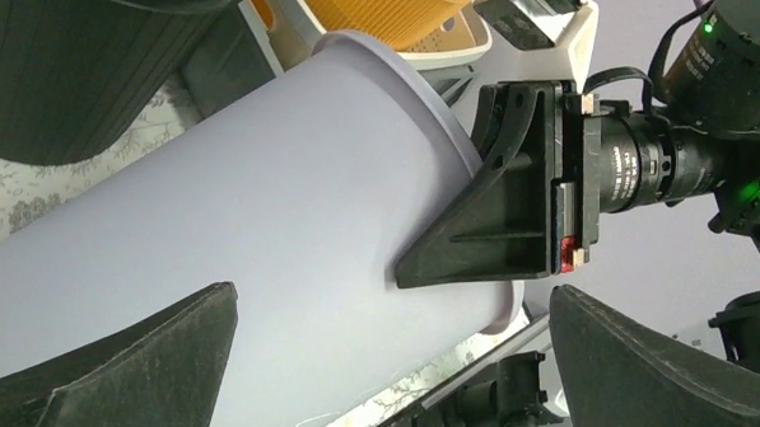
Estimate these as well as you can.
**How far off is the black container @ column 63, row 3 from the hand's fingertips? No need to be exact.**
12 in

